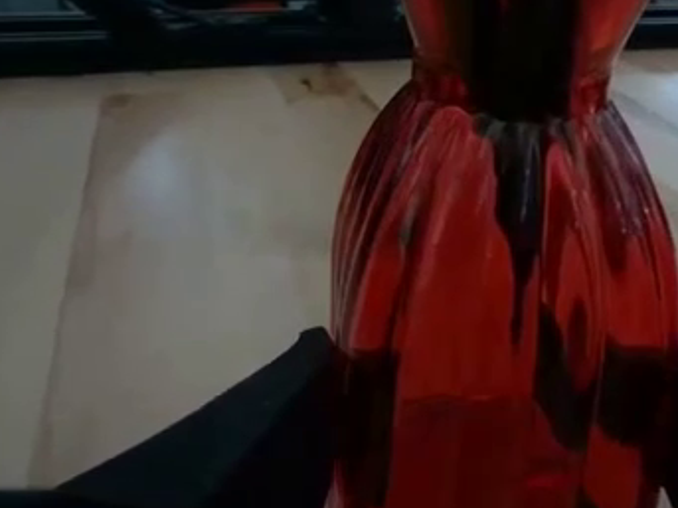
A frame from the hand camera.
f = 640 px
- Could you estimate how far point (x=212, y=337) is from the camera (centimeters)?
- about 17.9 cm
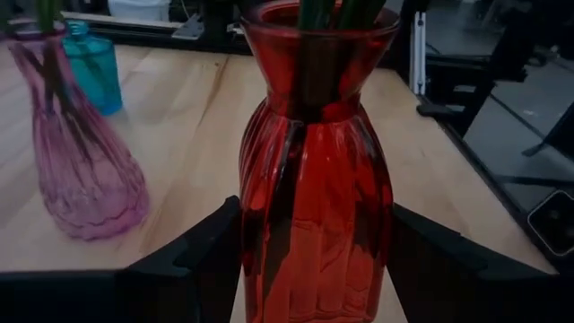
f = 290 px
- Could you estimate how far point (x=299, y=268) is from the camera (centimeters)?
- about 8.3 cm
